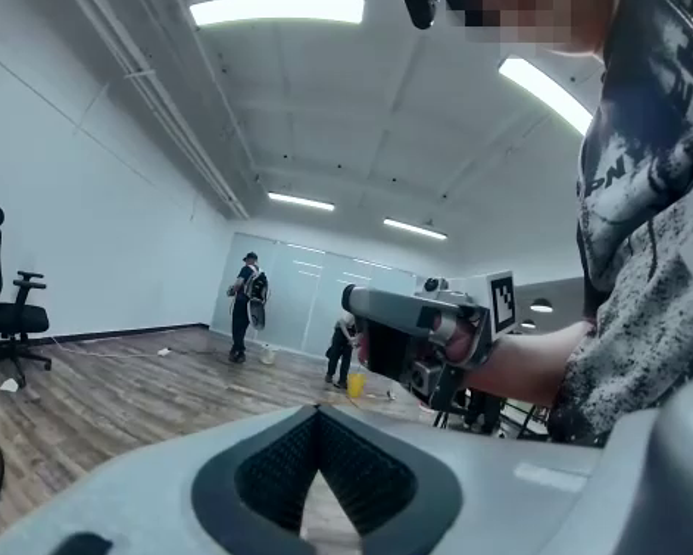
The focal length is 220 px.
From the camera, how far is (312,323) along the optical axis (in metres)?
4.734

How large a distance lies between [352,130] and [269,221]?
2.832 metres

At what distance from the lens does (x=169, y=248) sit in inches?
114.43

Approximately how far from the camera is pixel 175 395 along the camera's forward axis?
1.374 meters

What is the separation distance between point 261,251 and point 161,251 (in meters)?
2.353

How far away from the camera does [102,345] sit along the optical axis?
1.539 meters

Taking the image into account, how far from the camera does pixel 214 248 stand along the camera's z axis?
14.144 ft

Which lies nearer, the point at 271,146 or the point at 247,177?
the point at 271,146

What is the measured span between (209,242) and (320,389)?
364.2 cm

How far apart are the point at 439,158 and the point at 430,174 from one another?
418 millimetres

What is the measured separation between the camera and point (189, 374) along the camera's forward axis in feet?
6.075

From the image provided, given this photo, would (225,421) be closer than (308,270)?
Yes

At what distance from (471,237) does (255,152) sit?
16.496 ft

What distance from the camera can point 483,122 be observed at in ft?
8.318

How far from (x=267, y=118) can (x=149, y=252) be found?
273.8 cm

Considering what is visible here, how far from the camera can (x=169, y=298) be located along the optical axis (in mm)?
3043

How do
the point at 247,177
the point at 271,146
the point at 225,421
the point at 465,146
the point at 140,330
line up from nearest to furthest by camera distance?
the point at 225,421 → the point at 140,330 → the point at 465,146 → the point at 271,146 → the point at 247,177

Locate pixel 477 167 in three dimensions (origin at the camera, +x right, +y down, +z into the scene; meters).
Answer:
(2.174, -1.813, 3.357)

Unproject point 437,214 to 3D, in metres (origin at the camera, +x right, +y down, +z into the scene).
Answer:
(2.012, -1.393, 4.828)

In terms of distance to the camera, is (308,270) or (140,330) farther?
(308,270)

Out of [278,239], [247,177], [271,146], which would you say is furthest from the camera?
[278,239]

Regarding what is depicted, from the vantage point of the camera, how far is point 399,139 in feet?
10.476

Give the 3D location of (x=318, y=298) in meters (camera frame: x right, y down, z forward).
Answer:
(-0.606, 0.449, 4.844)
